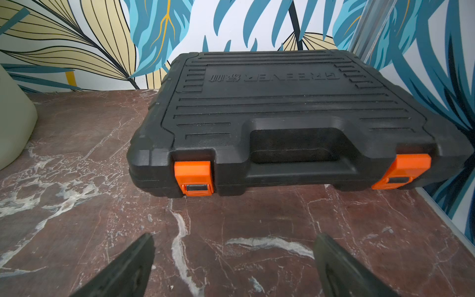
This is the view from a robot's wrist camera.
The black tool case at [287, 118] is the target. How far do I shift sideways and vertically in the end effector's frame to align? Go 63 mm to the right and 27 mm up.
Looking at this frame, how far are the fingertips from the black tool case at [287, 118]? 146 mm, roughly.
